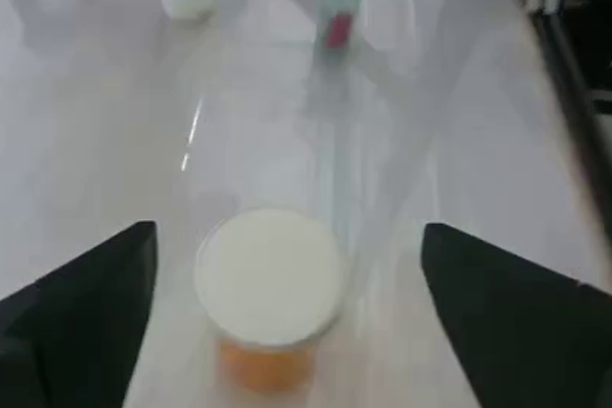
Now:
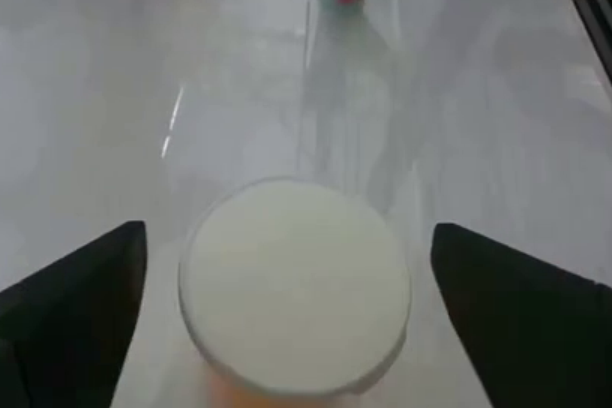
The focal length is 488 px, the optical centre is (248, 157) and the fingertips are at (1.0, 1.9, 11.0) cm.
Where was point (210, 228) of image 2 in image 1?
[215, 247]
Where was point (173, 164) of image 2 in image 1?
[191, 180]
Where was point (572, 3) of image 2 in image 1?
[535, 36]
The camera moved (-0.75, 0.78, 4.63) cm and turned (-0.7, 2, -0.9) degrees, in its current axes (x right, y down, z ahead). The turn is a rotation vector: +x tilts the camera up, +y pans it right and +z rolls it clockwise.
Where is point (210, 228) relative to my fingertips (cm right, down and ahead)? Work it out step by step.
In image 1: (215, 247)
Lens distortion: small, but the shift is too small to rely on once the turn is undone
Depth by eye ≈ 10.1 cm
Right of the camera = (x − centre x) × depth ÷ focal length = (210 − 248) × 10.1 ÷ 488 = -0.8 cm
Down from the camera = (y − centre y) × depth ÷ focal length = (228 − 157) × 10.1 ÷ 488 = 1.5 cm
From the fingertips = (right, down, depth) − fingertips = (-0.8, 1.5, 10.1) − (1.0, 1.9, 11.0) = (-1.8, -0.4, -0.9) cm
Is that point where the fingertips would close? yes
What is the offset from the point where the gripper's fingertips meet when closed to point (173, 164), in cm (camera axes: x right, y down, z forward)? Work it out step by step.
In image 1: (191, 180)
Lens distortion: small
With the camera's turn undone = (191, 180) rotated by (0.7, -2, 0.9) degrees = (173, 173)
Parallax in y = 173 − 164 = 9 px, too small to triangulate
Depth by eye ≈ 19.0 cm
Right of the camera = (x − centre x) × depth ÷ focal length = (173 − 248) × 19.0 ÷ 488 = -2.9 cm
Down from the camera = (y − centre y) × depth ÷ focal length = (164 − 157) × 19.0 ÷ 488 = 0.3 cm
From the fingertips = (right, down, depth) − fingertips = (-2.9, 0.3, 19.0) − (1.0, 1.9, 11.0) = (-3.9, -1.6, 8.0) cm
Is that point where the fingertips would close? no
